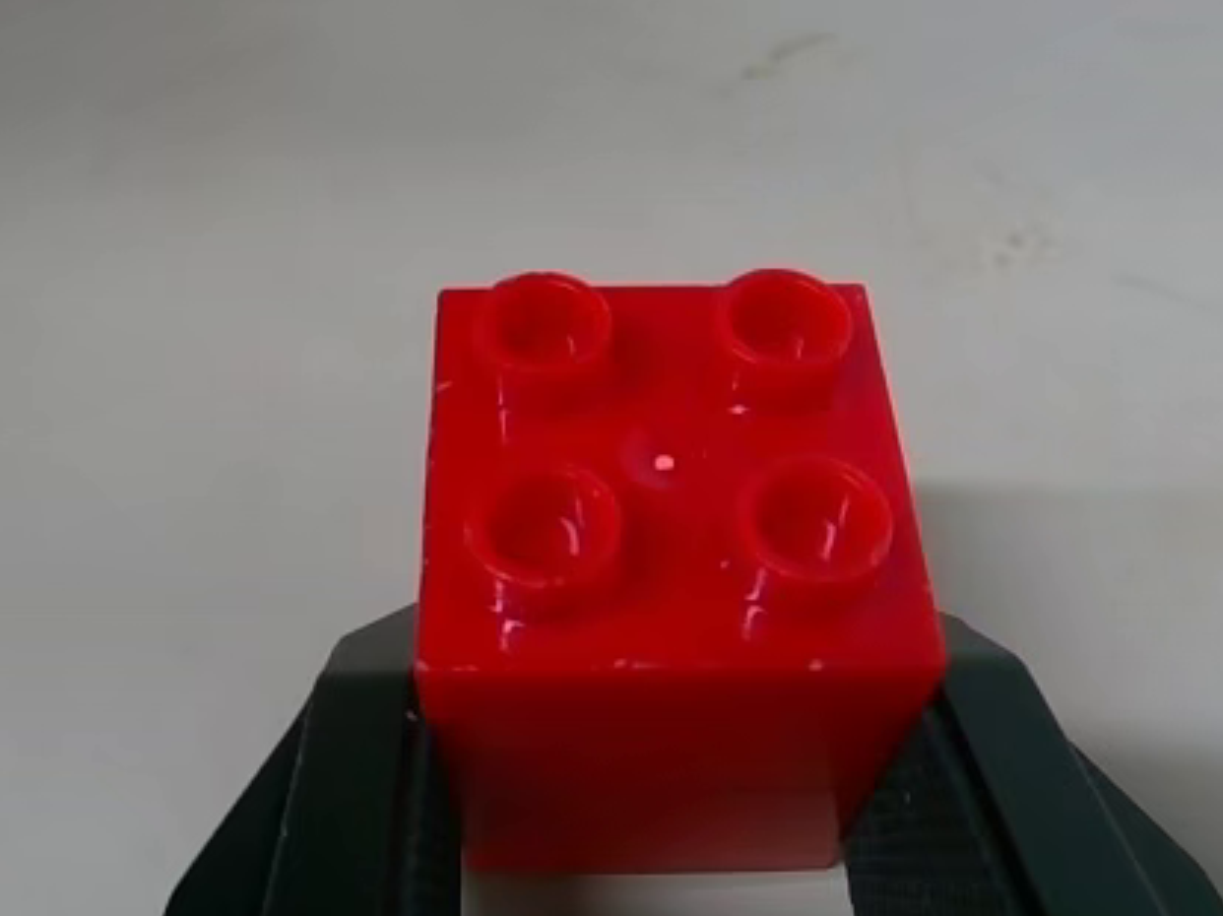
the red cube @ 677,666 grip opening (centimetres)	3.2
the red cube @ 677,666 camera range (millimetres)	69
